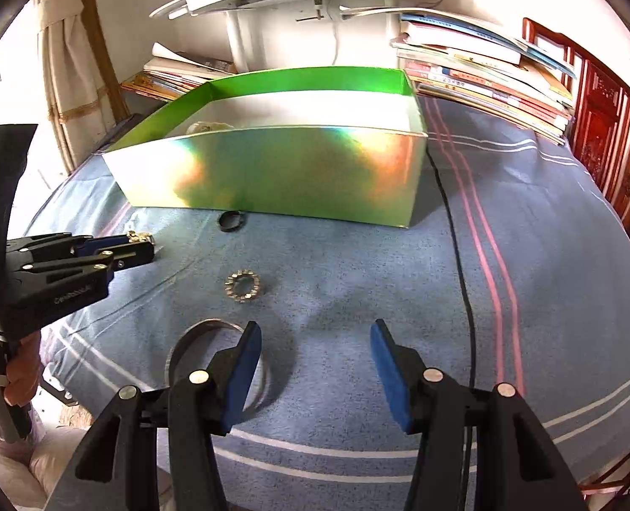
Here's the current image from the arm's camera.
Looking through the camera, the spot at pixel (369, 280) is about 6.1 in away.
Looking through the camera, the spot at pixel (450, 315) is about 5.2 in away.
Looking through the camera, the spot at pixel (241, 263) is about 6.8 in away.
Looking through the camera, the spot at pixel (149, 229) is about 8.2 in away.
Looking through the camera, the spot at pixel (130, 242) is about 6.9 in away.
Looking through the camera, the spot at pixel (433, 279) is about 5.9 in away.
